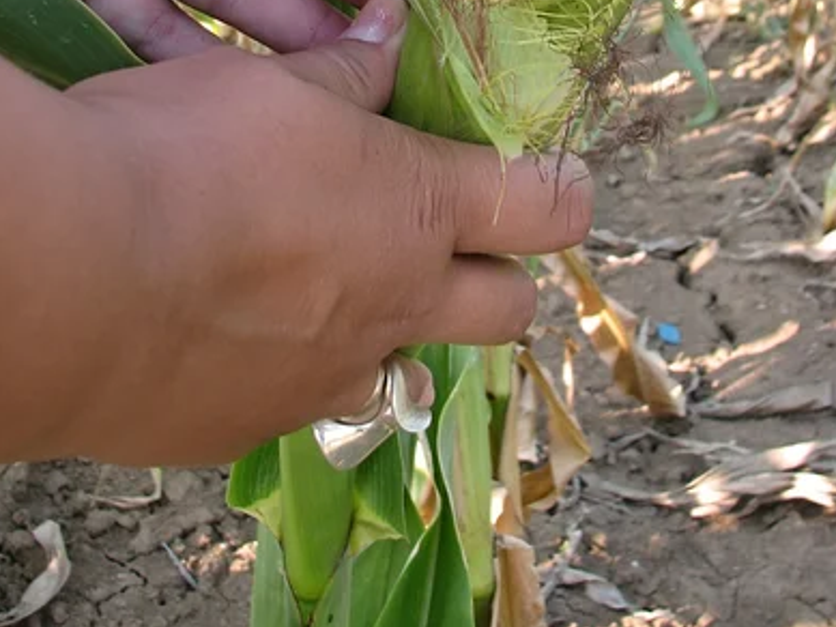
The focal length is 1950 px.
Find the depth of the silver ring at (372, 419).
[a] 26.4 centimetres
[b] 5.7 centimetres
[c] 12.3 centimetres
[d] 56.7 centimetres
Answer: d
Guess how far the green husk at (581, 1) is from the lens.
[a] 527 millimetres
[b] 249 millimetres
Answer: a
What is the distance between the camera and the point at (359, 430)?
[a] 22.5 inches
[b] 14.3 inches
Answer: a
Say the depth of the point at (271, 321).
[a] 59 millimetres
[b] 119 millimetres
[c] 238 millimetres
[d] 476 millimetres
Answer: d
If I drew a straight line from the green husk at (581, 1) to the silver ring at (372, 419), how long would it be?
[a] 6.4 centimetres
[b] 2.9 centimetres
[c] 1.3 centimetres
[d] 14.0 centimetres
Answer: d
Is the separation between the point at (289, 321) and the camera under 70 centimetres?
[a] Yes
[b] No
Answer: a
